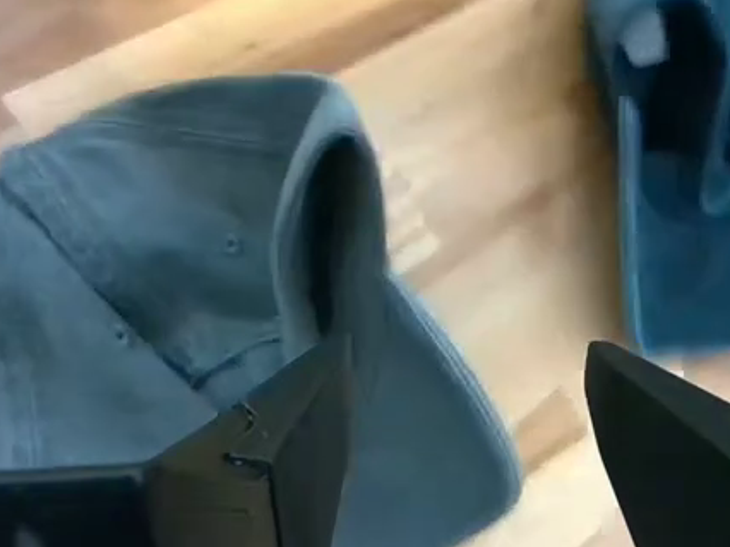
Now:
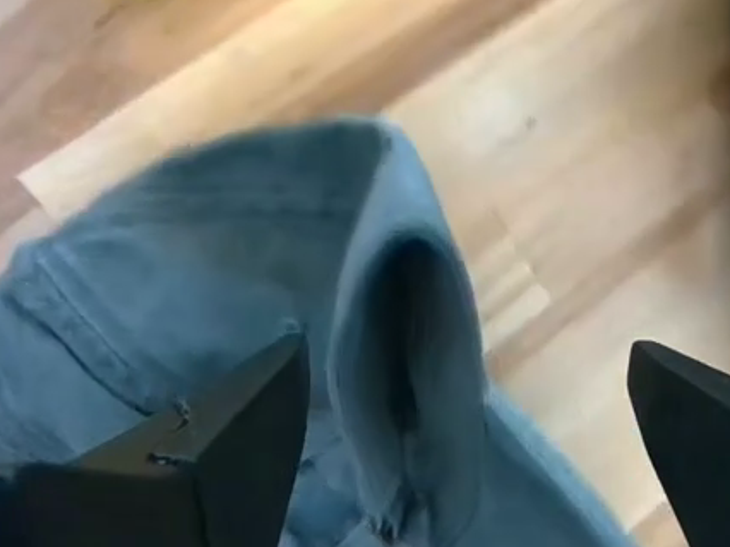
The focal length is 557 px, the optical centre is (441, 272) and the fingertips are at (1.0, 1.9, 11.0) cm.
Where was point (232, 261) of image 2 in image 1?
[190, 182]
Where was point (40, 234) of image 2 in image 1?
[26, 139]
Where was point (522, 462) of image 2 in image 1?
[417, 335]
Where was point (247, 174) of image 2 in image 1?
[208, 113]
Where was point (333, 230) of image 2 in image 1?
[275, 165]
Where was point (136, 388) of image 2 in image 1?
[101, 273]
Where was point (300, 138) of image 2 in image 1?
[253, 87]
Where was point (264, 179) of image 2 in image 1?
[222, 119]
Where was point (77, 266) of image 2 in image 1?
[64, 165]
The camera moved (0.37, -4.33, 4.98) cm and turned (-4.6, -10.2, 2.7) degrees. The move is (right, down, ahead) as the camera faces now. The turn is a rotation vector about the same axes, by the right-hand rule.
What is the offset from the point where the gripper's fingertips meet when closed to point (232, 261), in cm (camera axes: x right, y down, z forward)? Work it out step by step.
In image 1: (190, 182)
Lens distortion: small
With the camera's turn undone = (190, 182) rotated by (4.6, 10.2, -2.7) degrees = (294, 152)
Shift in y = 152 − 261 = -109 px
Pixels from centre = 152 − 272 = -120 px
Depth = (focal length × move down − pixels from centre × move ahead) ÷ shift = (557 × (-4.33) − (-120) × 4.98) ÷ (-109) = (-2411.81 − (-597.6)) ÷ (-109) = -1814.21 ÷ (-109) = 16.6 cm
Right of the camera = (x − centre x) × depth ÷ focal length = (232 − 441) × 16.6 ÷ 557 = -6.2 cm
Down from the camera = (y − centre y) × depth ÷ focal length = (261 − 272) × 16.6 ÷ 557 = -0.3 cm
Offset = (right, down, depth) − fingertips = (-6.2, -0.3, 16.6) − (1.0, 1.9, 11.0) = (-7.2, -2.2, 5.6) cm
Would the fingertips close on that exact spot? no
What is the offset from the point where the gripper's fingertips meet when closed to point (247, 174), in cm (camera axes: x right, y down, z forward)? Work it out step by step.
In image 1: (208, 113)
Lens distortion: small
With the camera's turn undone = (208, 113) rotated by (4.6, 10.2, -2.7) degrees = (305, 83)
Shift in y = 83 − 174 = -91 px
Pixels from centre = 83 − 272 = -189 px
Depth = (focal length × move down − pixels from centre × move ahead) ÷ shift = (557 × (-4.33) − (-189) × 4.98) ÷ (-91) = (-2411.81 − (-941.22)) ÷ (-91) = -1470.59 ÷ (-91) = 16.2 cm
Right of the camera = (x − centre x) × depth ÷ focal length = (247 − 441) × 16.2 ÷ 557 = -5.6 cm
Down from the camera = (y − centre y) × depth ÷ focal length = (174 − 272) × 16.2 ÷ 557 = -2.9 cm
Offset = (right, down, depth) − fingertips = (-5.6, -2.9, 16.2) − (1.0, 1.9, 11.0) = (-6.6, -4.8, 5.2) cm
Would the fingertips close on that exact spot? no
